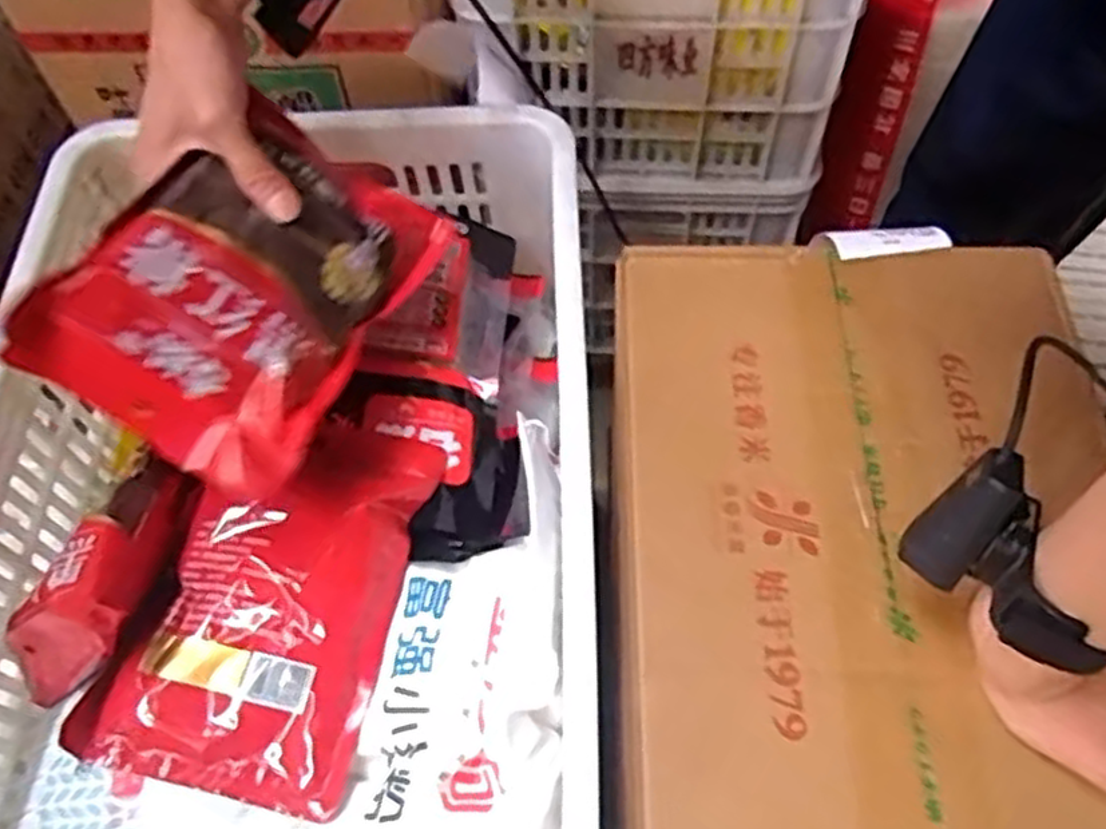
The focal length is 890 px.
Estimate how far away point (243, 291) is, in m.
0.482
